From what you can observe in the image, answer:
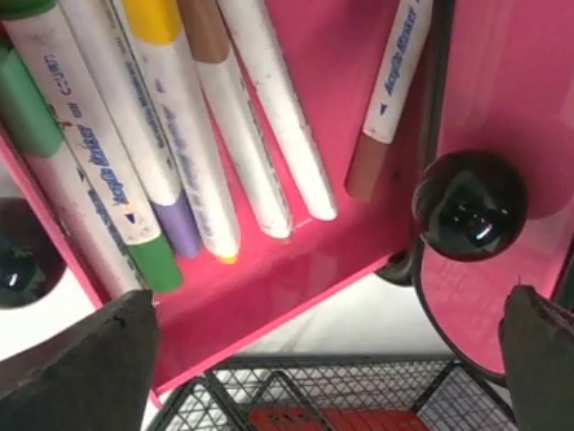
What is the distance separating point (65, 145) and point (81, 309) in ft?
0.296

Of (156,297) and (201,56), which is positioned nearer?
(201,56)

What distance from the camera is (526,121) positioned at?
162 millimetres

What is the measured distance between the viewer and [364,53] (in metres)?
0.233

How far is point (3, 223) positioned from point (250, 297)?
0.109m

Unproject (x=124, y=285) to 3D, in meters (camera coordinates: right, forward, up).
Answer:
(-0.053, 0.224, -0.023)

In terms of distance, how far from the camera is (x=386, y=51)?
0.230m

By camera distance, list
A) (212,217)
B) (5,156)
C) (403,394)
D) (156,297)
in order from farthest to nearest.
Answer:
(403,394) > (156,297) > (212,217) > (5,156)

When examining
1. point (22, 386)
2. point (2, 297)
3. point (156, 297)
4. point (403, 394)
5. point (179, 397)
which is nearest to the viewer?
point (22, 386)

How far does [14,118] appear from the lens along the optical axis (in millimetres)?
169

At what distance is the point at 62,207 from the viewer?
194 millimetres

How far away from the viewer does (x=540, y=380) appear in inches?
4.63

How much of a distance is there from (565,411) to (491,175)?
7.7 centimetres

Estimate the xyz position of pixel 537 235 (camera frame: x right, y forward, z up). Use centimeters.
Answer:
(6.8, 17.7, -0.5)

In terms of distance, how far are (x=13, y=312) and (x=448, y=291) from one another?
15.1cm

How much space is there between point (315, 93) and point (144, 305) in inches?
4.63

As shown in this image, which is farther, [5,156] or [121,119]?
[121,119]

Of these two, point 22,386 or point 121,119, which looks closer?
point 22,386

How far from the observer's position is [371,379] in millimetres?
459

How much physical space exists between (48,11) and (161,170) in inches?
2.37

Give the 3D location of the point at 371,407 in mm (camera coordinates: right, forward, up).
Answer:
(63, 490, -142)

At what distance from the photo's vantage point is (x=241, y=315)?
0.258 meters

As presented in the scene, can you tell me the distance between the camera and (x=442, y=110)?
19.1 centimetres
